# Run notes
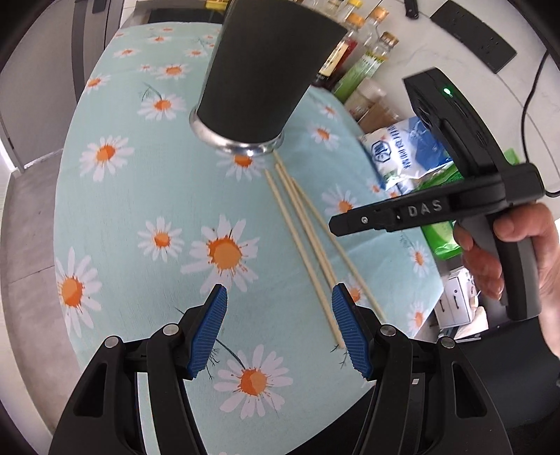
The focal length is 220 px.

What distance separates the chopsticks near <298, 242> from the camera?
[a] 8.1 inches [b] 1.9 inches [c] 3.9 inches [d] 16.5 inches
a
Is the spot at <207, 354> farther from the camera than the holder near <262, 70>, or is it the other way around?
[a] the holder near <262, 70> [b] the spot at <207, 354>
a
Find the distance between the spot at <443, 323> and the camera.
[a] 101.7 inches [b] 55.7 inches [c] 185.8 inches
b
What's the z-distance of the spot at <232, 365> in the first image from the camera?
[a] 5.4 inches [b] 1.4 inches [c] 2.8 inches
a
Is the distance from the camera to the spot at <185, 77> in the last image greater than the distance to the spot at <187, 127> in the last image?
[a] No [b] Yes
b
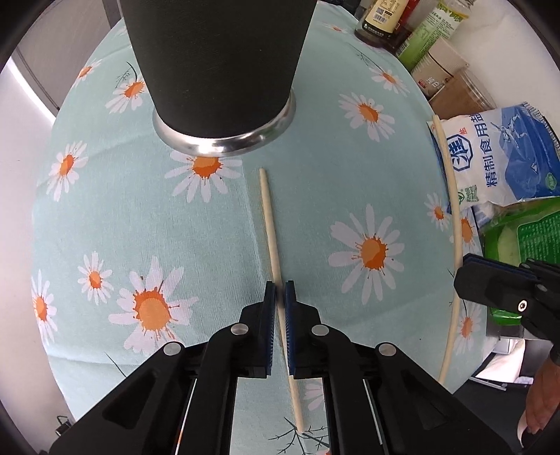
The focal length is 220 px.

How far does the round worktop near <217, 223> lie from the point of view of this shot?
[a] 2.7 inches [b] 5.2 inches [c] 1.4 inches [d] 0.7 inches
b
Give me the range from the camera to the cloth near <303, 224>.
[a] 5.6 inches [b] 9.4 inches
a
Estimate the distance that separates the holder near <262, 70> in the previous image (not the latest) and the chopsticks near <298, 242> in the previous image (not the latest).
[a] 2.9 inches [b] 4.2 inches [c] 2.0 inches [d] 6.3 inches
d
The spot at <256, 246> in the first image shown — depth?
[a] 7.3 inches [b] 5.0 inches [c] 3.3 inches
a
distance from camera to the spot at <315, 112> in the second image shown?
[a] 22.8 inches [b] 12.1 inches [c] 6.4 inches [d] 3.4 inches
c
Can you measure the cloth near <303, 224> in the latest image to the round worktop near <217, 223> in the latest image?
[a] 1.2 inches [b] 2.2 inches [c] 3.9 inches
b
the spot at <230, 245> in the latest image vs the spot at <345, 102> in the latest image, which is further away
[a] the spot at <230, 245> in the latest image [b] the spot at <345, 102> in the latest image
b
